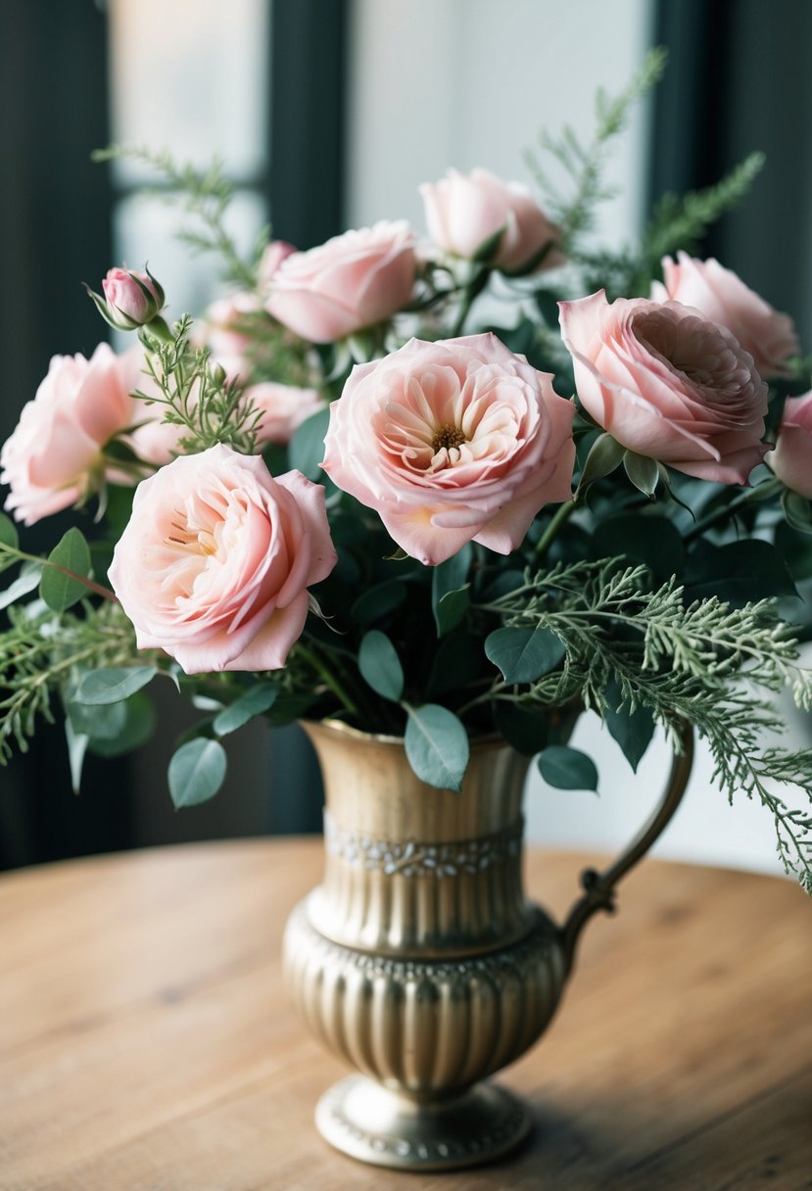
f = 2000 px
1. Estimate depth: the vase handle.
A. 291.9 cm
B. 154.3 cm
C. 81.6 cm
C
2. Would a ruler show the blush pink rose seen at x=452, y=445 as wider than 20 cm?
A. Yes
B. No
B
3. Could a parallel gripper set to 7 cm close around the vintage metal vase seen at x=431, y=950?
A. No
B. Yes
A
